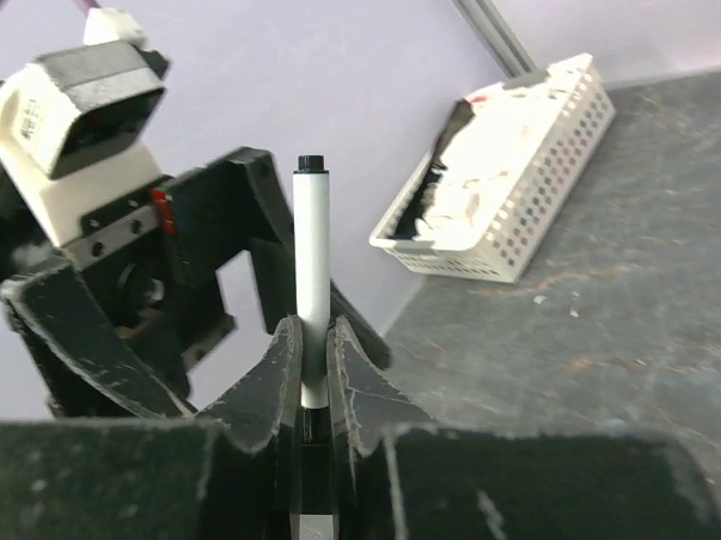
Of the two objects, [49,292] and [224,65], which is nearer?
[49,292]

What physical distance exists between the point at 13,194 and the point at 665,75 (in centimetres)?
69.4

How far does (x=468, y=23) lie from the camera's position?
76.1cm

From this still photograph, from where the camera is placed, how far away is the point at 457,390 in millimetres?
546

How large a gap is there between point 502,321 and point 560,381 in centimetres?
10.7

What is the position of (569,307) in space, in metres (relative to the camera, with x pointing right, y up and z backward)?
(0.202, -0.036, -0.515)

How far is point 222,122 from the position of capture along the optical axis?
62.8 cm

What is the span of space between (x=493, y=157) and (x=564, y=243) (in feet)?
0.416

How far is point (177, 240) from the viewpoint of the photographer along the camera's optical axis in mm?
220

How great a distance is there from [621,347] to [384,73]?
468 mm

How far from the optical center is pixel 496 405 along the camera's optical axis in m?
0.500

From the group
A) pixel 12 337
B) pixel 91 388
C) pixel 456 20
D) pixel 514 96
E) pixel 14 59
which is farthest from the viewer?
pixel 456 20

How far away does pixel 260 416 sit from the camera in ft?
0.256

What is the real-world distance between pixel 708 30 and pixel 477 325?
0.407 metres

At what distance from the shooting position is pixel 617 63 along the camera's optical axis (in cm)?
69.5

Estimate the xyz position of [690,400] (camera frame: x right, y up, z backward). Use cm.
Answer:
(23.7, -9.4, -38.8)

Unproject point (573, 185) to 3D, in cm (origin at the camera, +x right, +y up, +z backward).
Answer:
(24.8, 9.9, -62.3)

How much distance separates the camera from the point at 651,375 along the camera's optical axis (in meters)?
0.419

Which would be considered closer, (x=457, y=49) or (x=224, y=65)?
(x=224, y=65)

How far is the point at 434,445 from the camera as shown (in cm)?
3.4

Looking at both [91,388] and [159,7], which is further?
[159,7]

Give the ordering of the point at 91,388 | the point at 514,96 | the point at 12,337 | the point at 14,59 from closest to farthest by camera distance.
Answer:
the point at 91,388 → the point at 14,59 → the point at 12,337 → the point at 514,96

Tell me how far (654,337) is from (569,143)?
0.864 feet
